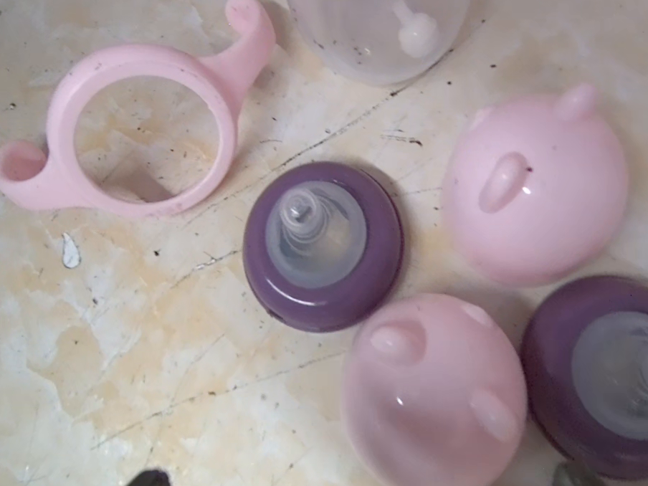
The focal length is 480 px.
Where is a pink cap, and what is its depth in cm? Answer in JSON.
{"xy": [535, 186], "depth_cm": 16.1}
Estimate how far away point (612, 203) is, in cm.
17.0
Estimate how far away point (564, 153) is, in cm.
16.1
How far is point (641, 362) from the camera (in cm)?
15.8
